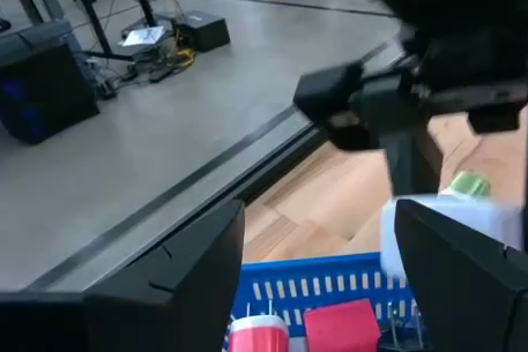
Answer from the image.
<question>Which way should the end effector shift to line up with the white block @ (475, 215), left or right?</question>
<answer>right</answer>
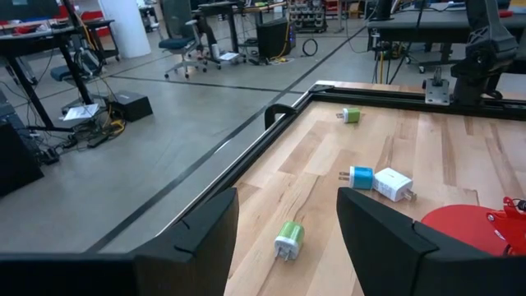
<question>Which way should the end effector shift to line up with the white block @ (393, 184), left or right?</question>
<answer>right</answer>
